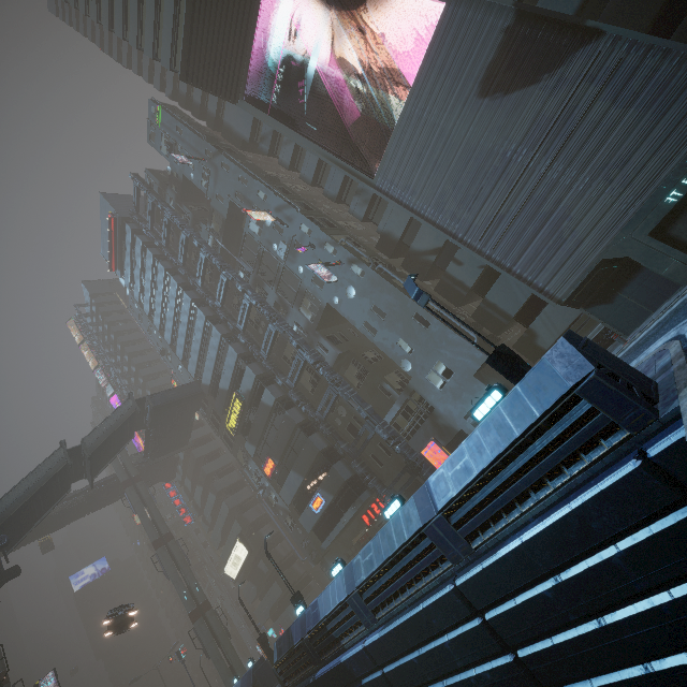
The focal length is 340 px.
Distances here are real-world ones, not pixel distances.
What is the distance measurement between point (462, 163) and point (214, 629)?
159 ft

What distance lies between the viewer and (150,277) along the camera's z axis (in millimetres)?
41156

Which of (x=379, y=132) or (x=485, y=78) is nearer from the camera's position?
(x=485, y=78)

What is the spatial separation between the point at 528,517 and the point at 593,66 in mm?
16596

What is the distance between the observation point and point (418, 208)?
1912 centimetres

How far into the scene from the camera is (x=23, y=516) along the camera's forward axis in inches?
1055

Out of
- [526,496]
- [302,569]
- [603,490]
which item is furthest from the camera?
[302,569]

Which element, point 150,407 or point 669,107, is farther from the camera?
point 150,407

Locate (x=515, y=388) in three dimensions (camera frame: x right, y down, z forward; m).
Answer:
(4.01, 1.04, 7.99)

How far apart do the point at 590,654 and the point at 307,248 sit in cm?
2592

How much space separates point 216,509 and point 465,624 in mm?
50291

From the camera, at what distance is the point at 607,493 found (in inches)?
249

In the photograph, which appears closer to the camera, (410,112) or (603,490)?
(603,490)

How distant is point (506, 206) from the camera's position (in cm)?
1627

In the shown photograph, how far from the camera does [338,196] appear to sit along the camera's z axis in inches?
1040

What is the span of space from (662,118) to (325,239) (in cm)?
1870

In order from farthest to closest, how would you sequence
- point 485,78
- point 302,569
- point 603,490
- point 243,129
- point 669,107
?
point 302,569 → point 243,129 → point 485,78 → point 669,107 → point 603,490

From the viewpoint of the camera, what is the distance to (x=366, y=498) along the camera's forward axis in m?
25.5

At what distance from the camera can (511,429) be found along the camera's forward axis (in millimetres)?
7867

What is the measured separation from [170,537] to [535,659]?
45.4 metres

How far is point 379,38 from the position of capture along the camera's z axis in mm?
35906

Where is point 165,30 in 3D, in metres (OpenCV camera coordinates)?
(-13.33, -23.47, 25.77)

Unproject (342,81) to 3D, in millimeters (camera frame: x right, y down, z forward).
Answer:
(-57, -27673, 36219)
